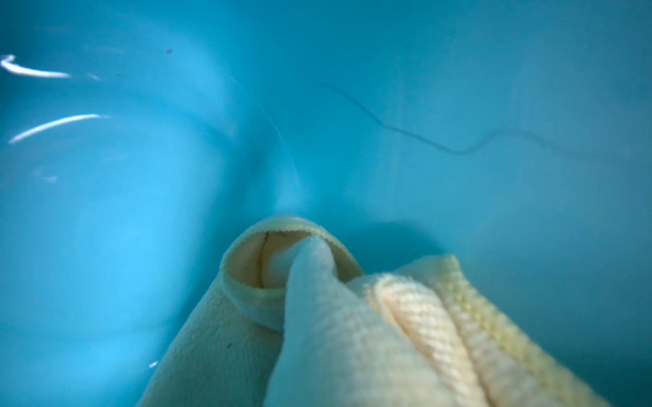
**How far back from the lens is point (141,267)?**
4 in

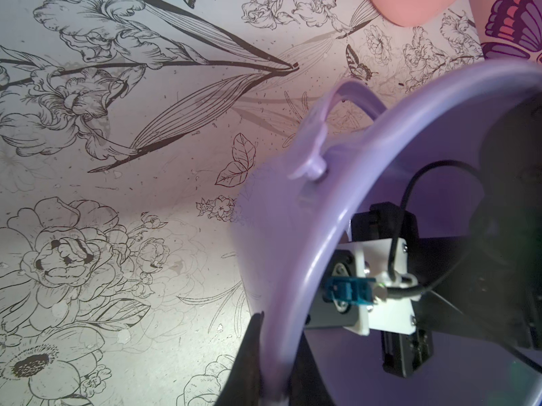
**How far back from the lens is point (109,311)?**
8 in

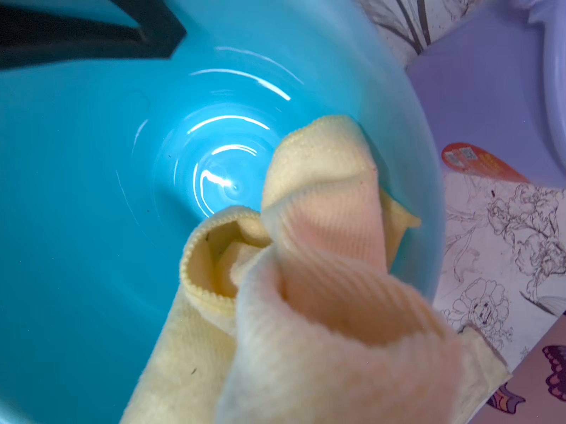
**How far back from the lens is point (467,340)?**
15 in

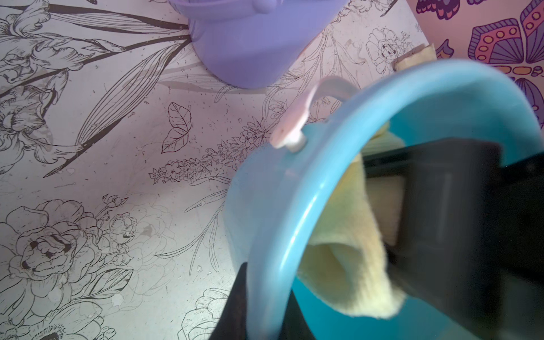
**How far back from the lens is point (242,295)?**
3 in

